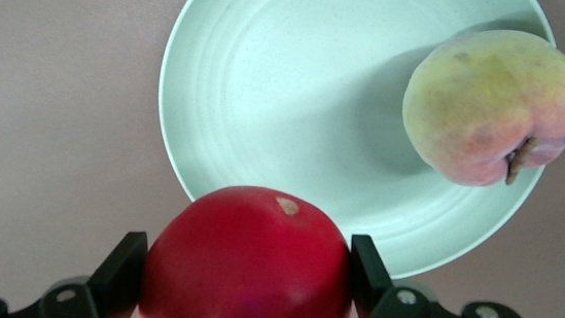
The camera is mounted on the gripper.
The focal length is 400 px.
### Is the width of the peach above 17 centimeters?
no

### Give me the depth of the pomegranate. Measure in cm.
12.0 centimeters

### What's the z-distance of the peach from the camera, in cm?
17.1 centimeters

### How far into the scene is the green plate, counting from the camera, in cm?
24.4 centimeters

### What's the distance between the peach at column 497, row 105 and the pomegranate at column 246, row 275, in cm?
12.7 centimeters

